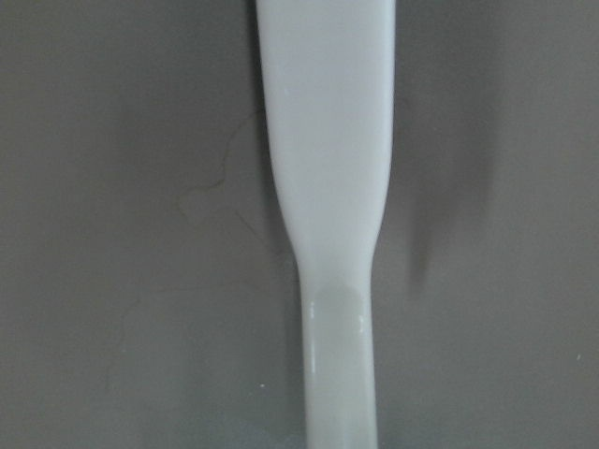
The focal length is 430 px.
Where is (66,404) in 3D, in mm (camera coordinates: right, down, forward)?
(-122, 95, 225)

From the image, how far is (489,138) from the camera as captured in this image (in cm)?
18.6

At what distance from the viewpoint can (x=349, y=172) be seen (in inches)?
6.45

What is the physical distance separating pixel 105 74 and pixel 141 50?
0.060 ft

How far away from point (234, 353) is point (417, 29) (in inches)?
6.66

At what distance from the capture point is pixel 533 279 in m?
0.21

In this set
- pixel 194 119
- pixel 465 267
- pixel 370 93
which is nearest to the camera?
pixel 370 93

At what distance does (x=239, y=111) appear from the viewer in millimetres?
181

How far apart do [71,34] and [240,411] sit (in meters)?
0.19

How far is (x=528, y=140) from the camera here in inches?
7.34

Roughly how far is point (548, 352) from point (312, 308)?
13.2cm

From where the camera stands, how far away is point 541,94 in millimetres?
181

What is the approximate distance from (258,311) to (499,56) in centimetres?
15.4

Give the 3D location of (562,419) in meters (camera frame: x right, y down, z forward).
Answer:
(0.141, 0.106, 0.232)

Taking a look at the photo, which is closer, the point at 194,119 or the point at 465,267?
the point at 194,119

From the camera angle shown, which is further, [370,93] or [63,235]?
[63,235]

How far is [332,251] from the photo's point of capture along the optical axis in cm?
17.1

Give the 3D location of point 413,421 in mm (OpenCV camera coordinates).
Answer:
(60, 106, 231)

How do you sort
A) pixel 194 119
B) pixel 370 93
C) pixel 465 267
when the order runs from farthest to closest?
pixel 465 267 → pixel 194 119 → pixel 370 93

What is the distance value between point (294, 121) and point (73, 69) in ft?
0.31

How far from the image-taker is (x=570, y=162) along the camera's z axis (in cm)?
18.9

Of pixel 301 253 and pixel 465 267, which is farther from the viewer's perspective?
pixel 465 267

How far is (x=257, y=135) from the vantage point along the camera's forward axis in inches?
7.25
